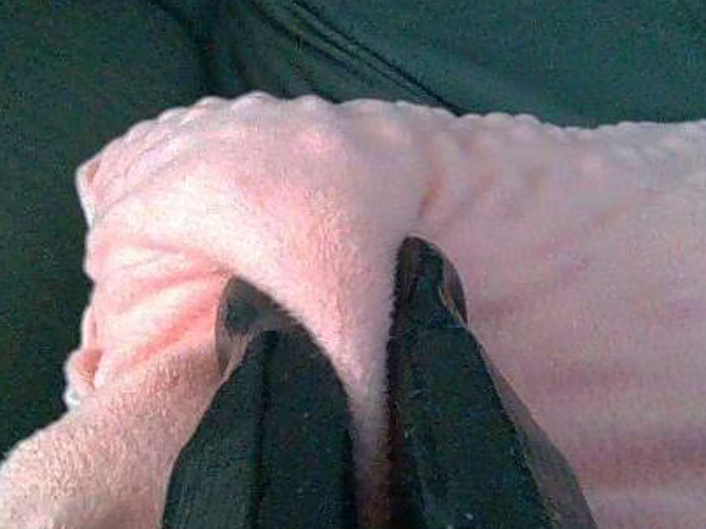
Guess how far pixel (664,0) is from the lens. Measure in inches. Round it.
That's 22 in.
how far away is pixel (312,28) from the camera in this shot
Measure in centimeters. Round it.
About 57 cm from the camera.
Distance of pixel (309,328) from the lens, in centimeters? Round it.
8 cm, roughly.
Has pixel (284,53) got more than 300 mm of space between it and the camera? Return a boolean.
True
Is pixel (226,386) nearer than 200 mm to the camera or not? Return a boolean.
True
